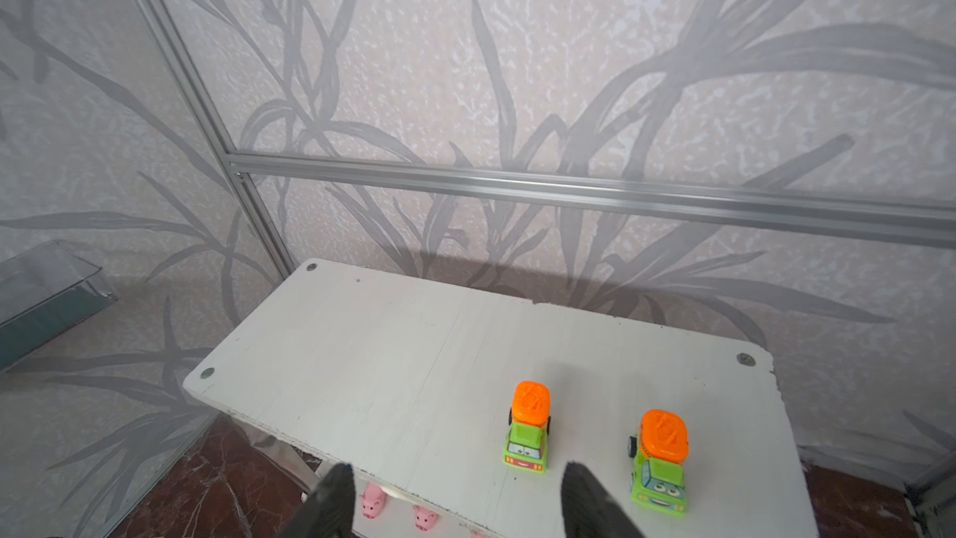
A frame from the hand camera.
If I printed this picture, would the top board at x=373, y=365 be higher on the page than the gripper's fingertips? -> Yes
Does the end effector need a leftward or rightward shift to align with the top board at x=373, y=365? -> Left
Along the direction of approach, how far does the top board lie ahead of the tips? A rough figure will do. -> Approx. 20 centimetres
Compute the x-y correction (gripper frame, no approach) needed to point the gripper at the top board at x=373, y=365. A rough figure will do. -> Left by 7 centimetres, then down by 13 centimetres
